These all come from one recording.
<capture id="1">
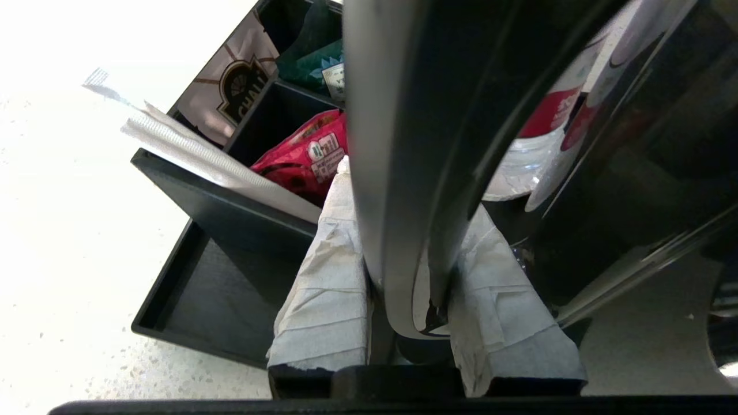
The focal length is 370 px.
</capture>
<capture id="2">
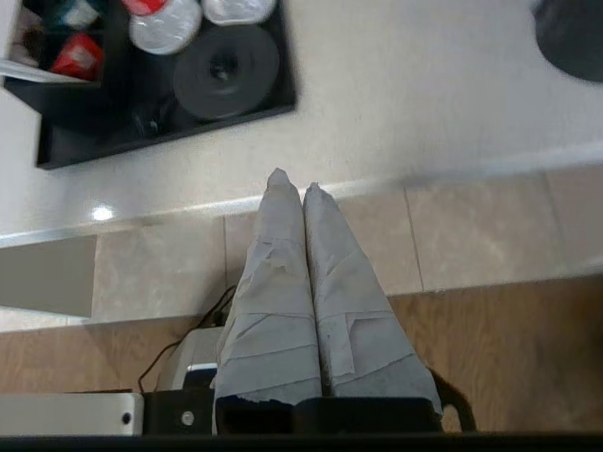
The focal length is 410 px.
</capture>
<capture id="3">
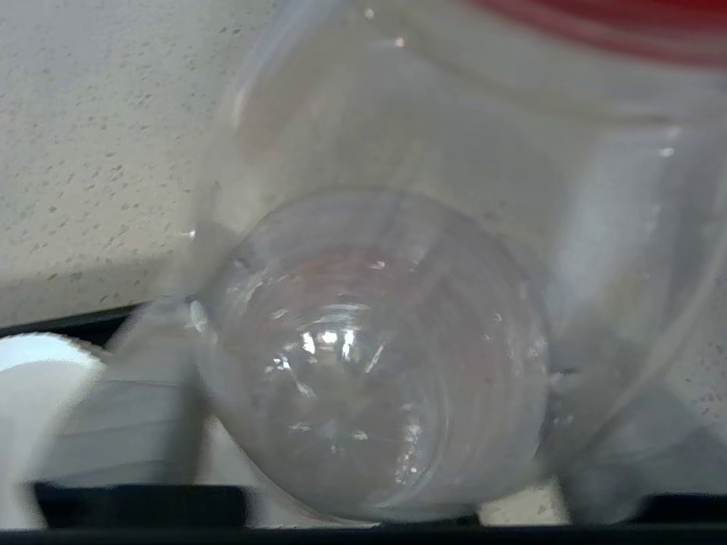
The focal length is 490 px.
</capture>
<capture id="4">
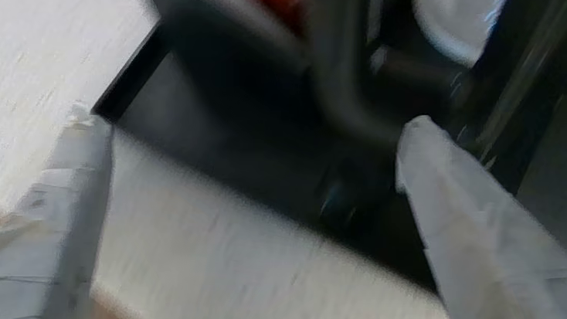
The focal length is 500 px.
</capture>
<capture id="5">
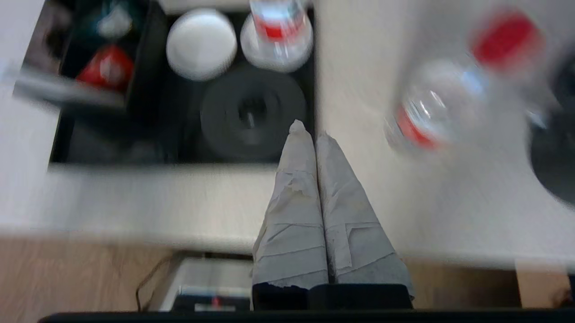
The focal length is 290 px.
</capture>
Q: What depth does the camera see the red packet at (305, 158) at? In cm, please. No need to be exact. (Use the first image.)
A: around 20cm
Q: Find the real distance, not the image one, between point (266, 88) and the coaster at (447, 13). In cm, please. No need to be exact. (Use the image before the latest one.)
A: around 11cm
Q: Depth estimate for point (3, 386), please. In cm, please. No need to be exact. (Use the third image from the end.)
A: around 15cm
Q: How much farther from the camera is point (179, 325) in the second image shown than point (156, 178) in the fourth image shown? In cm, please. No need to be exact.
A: 104cm
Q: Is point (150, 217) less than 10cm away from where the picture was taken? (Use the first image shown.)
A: no
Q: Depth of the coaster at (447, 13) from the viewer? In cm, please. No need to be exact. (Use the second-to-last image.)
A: around 29cm
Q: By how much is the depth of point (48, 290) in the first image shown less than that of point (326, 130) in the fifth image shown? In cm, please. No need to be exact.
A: 13cm
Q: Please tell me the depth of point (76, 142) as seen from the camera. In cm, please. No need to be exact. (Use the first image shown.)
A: around 29cm
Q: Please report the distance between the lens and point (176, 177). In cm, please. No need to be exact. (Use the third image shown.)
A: around 21cm
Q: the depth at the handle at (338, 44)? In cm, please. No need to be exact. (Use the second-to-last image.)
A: around 13cm
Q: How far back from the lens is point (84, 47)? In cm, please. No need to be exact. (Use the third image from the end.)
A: around 23cm
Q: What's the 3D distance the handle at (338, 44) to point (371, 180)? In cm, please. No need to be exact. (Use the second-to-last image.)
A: around 12cm
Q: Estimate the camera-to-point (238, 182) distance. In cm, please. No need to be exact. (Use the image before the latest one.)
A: around 27cm
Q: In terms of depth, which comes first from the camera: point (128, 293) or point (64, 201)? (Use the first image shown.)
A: point (128, 293)
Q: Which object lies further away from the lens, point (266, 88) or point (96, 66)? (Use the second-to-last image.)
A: point (96, 66)
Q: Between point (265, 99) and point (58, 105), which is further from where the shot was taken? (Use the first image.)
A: point (58, 105)
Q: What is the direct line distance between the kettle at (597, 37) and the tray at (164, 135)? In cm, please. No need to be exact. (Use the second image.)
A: around 44cm
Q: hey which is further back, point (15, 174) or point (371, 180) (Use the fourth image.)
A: point (15, 174)
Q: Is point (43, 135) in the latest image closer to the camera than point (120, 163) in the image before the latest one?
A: no
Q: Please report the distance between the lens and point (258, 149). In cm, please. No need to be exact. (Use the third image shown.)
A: around 19cm
